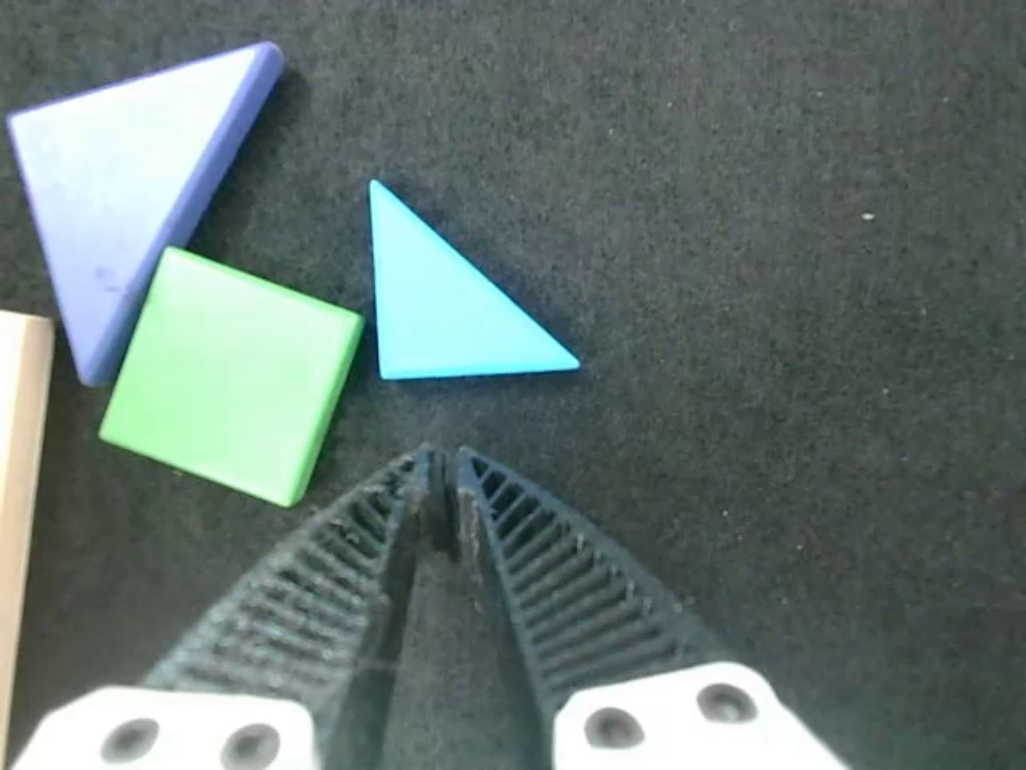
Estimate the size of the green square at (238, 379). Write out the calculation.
Actual size ≈ 3.8 cm
Opposite edges: (132, 341), (331, 414)
Size in pixels = √((331 - 132)² + (414 - 341)²) = 212 px
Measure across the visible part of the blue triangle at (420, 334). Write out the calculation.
Actual size ≈ 2.5 cm
Opposite edges: (383, 377), (477, 271)
Size in pixels = √((477 - 383)² + (377 - 271)²) = 142 px
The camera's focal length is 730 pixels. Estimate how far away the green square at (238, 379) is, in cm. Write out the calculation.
Depth = focal length × actual size / size in pixels = 730 × 3.8 / 212 = 13.1 cm
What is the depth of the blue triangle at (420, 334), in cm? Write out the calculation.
Depth = focal length × actual size / size in pixels = 730 × 2.5 / 142 = 12.9 cm
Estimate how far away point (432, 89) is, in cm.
13.6
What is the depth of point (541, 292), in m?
0.136
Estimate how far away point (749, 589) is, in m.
0.136
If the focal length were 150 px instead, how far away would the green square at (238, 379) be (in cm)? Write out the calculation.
Depth = focal length × actual size / size in pixels = 150 × 3.8 / 212 = 2.7 cm
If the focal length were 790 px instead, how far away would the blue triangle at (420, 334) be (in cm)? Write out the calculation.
Depth = focal length × actual size / size in pixels = 790 × 2.5 / 142 = 13.9 cm
